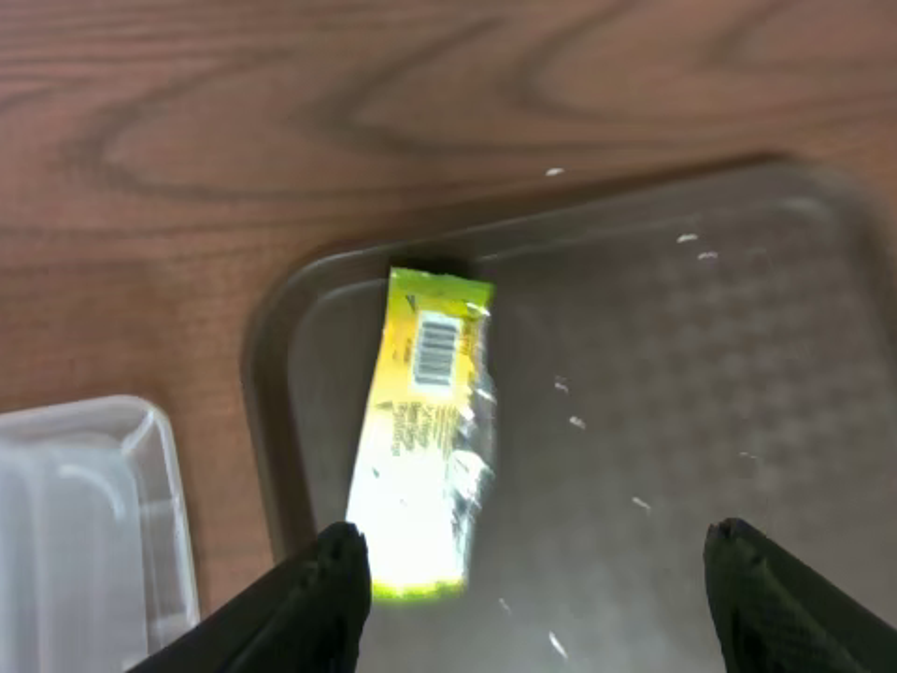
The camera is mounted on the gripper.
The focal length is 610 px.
The brown serving tray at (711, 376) is at a depth of 0.284m.
To line the gripper up with the brown serving tray, it needs to move 0.084m right.
